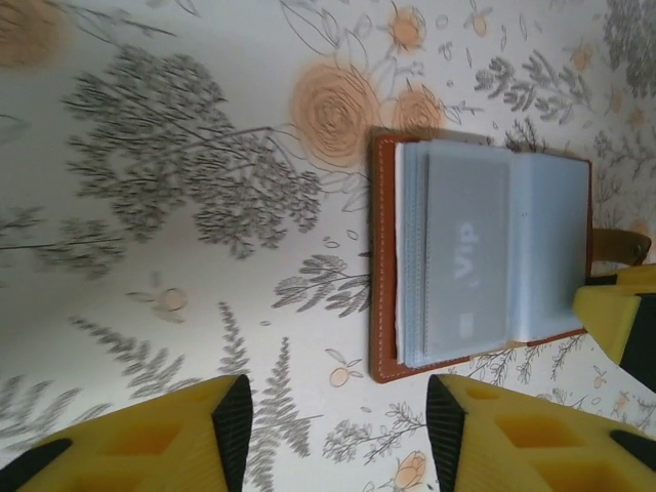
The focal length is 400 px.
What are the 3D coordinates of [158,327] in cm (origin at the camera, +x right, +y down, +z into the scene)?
(-5.5, 2.6, 12.7)

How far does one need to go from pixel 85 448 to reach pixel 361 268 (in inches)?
4.63

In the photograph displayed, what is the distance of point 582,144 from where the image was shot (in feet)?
0.803

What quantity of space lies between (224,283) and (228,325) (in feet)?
0.048

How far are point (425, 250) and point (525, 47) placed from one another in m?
0.134

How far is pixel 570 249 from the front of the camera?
22.4 cm

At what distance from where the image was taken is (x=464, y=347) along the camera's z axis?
18.2cm

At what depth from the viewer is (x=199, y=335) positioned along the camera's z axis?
0.439ft

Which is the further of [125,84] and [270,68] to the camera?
[270,68]

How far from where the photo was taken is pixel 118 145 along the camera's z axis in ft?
0.391

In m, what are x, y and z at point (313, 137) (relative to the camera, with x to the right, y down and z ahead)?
(-0.007, -0.041, 0.152)

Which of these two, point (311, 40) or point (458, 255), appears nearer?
point (311, 40)

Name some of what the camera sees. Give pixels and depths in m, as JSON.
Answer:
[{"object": "credit cards", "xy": [466, 255], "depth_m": 0.181}]

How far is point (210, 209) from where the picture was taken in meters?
0.134

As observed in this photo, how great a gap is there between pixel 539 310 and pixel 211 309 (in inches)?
6.66

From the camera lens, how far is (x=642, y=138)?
0.926 ft

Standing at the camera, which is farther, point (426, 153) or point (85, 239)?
point (426, 153)

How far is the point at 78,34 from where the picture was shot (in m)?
0.113
